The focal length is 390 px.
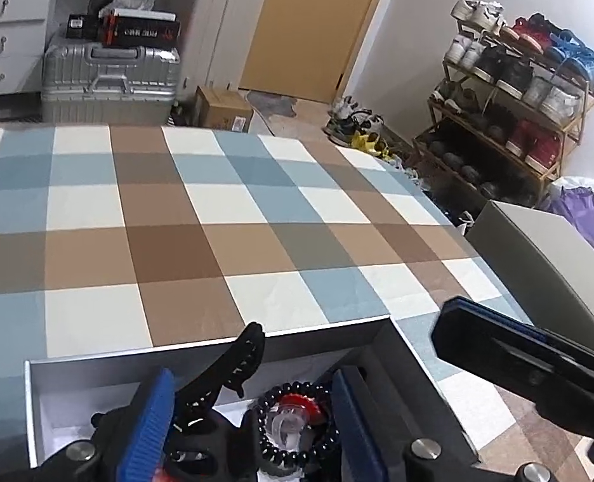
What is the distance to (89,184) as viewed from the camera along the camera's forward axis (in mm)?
311

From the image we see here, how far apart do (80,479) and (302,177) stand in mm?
415

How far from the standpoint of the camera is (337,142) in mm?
1816

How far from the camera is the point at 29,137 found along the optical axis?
34.0 cm

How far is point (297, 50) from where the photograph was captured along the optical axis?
2.114 metres

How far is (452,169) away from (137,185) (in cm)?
148.3

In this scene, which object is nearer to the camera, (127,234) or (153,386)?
(153,386)

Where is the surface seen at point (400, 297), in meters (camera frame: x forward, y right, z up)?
(0.337, 0.092, -0.048)

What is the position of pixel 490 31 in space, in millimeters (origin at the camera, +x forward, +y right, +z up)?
(1303, 816, 875)

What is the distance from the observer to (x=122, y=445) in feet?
0.228

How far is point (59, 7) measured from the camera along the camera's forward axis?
128.7 cm

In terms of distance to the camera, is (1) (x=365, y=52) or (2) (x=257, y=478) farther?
(1) (x=365, y=52)

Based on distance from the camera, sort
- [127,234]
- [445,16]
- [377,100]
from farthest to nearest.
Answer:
1. [377,100]
2. [445,16]
3. [127,234]

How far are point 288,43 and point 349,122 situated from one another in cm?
63.2

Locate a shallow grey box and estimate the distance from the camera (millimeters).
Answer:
[207,348], 154 millimeters

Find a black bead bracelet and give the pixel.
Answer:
[296,437]

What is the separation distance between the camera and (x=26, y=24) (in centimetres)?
100.5

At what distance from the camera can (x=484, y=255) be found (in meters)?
0.521

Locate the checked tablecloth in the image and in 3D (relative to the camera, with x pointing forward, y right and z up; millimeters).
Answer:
(125, 240), at (273, -128, 2)

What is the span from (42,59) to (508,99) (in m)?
1.833
